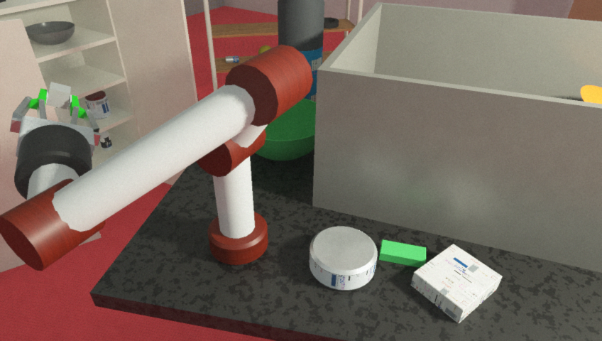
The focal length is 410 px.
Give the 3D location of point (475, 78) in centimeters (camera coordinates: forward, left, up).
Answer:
(82.5, -35.3, 18.6)

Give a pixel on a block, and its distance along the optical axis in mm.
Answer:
(402, 253), 533 mm

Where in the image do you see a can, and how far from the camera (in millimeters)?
[342,258], 498 millimeters

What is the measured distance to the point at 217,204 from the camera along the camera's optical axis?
508 millimetres

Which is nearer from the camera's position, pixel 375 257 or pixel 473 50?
pixel 375 257

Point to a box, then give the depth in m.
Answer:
(456, 282), 0.482 m

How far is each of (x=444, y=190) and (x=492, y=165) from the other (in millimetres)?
69

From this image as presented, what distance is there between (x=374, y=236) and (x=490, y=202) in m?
0.159

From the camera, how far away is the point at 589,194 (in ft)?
1.573

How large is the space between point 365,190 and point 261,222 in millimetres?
156

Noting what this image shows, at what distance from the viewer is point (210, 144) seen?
0.383 m

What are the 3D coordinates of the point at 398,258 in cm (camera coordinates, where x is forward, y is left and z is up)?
(53.3, -12.7, -11.5)

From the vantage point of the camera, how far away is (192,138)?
0.372m

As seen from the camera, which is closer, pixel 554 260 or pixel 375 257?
pixel 375 257

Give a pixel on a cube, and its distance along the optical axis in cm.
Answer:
[58,95], 59.2 cm

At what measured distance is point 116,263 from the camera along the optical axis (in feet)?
1.748

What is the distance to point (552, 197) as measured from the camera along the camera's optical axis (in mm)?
497

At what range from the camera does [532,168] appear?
48.6 centimetres

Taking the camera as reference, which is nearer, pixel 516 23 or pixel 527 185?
pixel 527 185

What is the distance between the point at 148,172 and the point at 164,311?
8.03 inches

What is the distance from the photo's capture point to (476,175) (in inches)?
20.26
